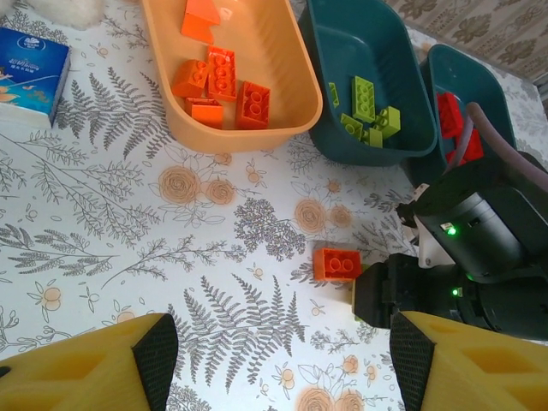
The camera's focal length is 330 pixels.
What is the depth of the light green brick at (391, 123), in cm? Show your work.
True span ≈ 3.6 cm
Opposite edges: (380, 111), (398, 131)
Span in pixels = √((398 - 380)² + (131 - 111)²) = 27 px
Distance from the camera = focal length × true span / span in pixels = 330 × 3.6 / 27 = 44.0 cm
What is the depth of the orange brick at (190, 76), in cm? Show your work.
True span ≈ 3.8 cm
Opposite edges: (185, 96), (195, 60)
Span in pixels = √((195 - 185)² + (96 - 60)²) = 37 px
Distance from the camera = focal length × true span / span in pixels = 330 × 3.8 / 37 = 33.9 cm
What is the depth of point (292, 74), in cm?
38.4
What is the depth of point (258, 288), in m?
0.328
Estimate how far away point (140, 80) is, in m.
0.345
